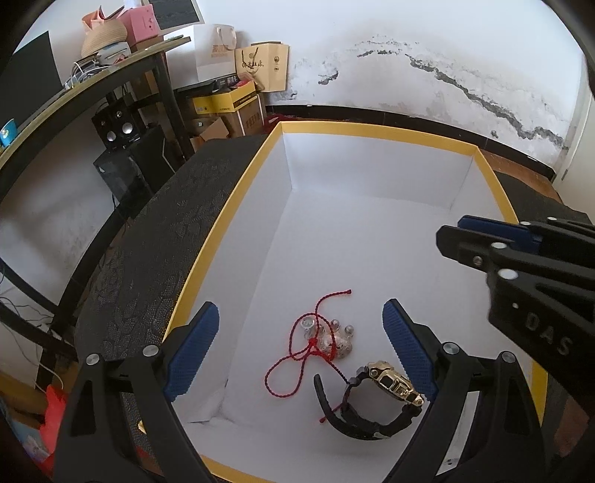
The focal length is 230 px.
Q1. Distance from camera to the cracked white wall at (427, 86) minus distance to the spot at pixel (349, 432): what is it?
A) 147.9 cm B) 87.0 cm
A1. B) 87.0 cm

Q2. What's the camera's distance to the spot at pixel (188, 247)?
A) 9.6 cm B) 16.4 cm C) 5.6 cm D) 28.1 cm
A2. D) 28.1 cm

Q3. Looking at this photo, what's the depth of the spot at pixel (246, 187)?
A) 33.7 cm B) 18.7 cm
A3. B) 18.7 cm

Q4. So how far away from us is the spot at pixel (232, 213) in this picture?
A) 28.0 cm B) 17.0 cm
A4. B) 17.0 cm

